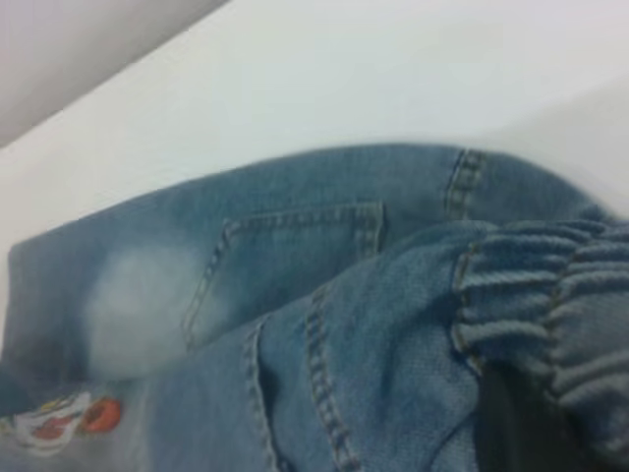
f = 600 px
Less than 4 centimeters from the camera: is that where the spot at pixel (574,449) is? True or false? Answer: false
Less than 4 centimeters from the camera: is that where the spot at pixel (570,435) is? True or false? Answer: false
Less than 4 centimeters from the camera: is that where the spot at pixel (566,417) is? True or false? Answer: false
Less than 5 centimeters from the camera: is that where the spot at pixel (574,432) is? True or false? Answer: false
